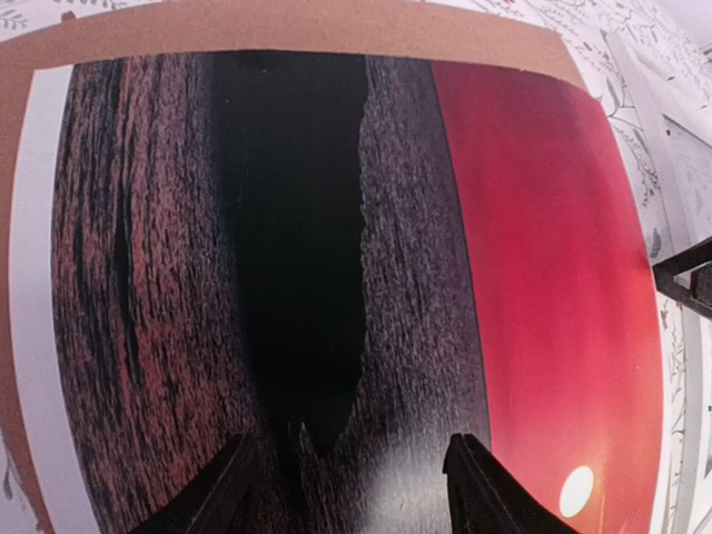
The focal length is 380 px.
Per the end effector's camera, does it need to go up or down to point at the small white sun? down
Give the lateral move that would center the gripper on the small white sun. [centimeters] right 10.5
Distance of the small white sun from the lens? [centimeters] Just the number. 13.4
